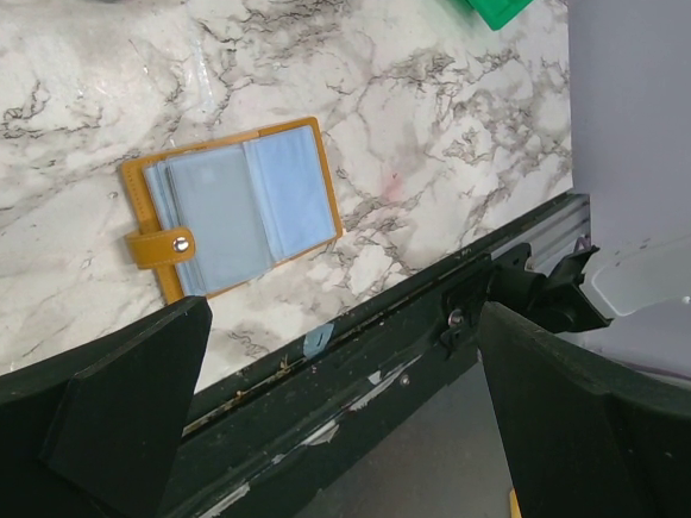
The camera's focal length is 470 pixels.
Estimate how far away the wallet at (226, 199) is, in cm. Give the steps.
Actual span ≈ 10.0 cm
Opposite edges: (212, 141), (246, 280)
Span in the image = √((246 − 212)² + (280 − 141)²) = 143 px
Distance = focal length × actual span ÷ span in the image = 470 × 10.0 ÷ 143 = 32.9 cm
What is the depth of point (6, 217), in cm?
24.8
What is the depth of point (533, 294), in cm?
52.5
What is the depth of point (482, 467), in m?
0.64
